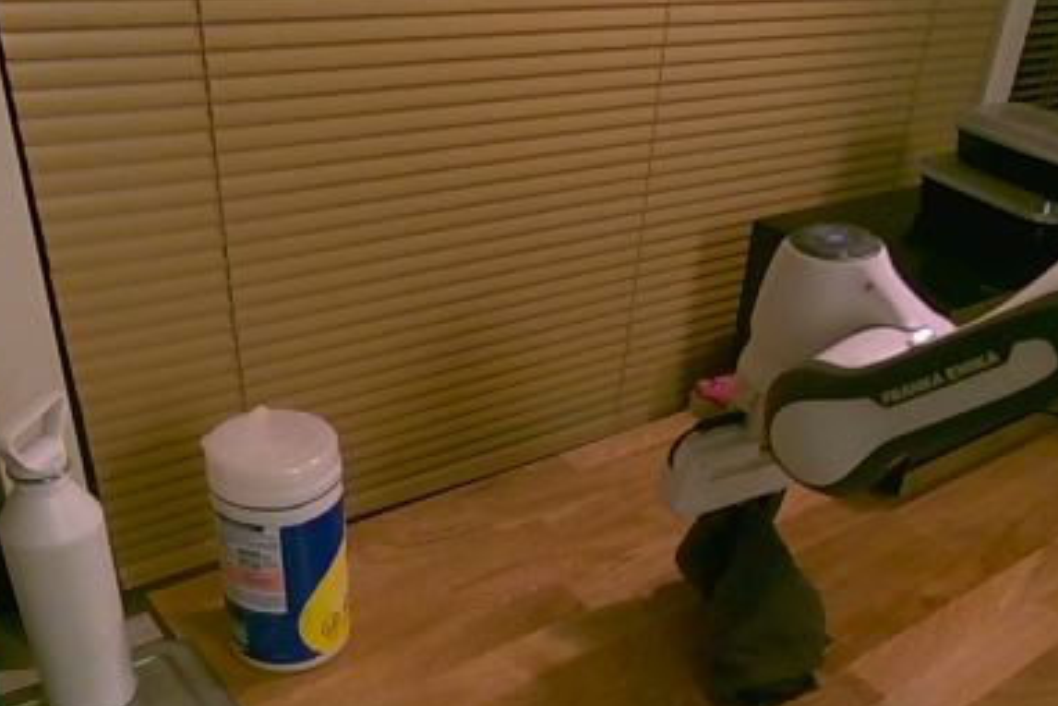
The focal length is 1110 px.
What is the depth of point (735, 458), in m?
0.922
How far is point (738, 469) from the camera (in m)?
0.940
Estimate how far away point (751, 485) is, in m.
0.962
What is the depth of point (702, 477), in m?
0.918
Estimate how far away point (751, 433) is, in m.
0.911
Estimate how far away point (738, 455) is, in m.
0.920
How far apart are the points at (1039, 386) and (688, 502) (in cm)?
34.5
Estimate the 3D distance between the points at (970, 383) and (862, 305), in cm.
15.5
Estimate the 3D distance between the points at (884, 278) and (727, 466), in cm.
20.9
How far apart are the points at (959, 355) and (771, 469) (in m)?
0.303
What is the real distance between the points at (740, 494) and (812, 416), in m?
0.224
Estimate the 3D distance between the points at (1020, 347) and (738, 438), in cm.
30.0
